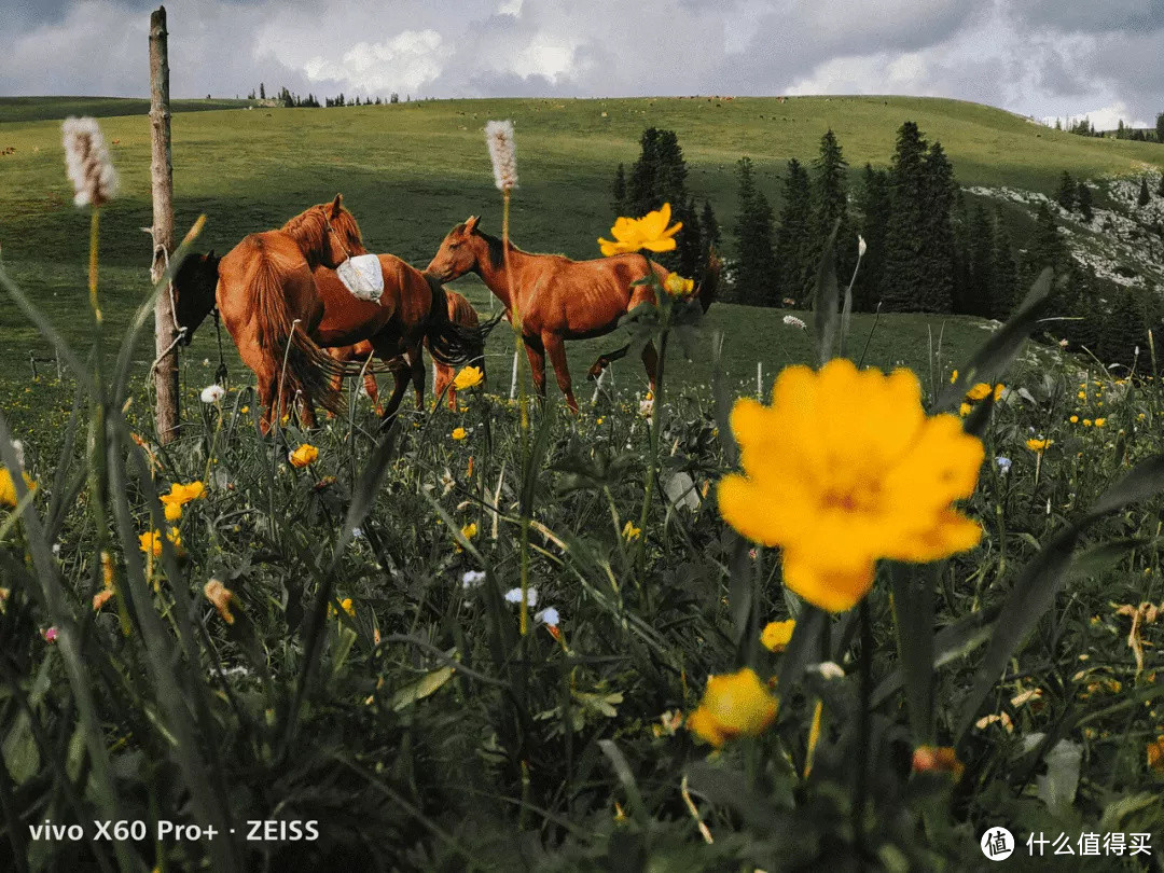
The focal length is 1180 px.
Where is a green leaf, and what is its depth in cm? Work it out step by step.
Position in the image: (1000, 345)
Edge pixels: (944, 409), (1050, 267)
Size in pixels = √((1050 - 944)² + (409 - 267)²) = 177 px
True size ≈ 6.0 cm
Distance = focal length × true size / size in pixels = 1180 × 6.0 / 177 = 40.0 cm
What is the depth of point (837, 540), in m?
0.36
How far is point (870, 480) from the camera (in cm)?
36.8
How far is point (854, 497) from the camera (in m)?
0.37
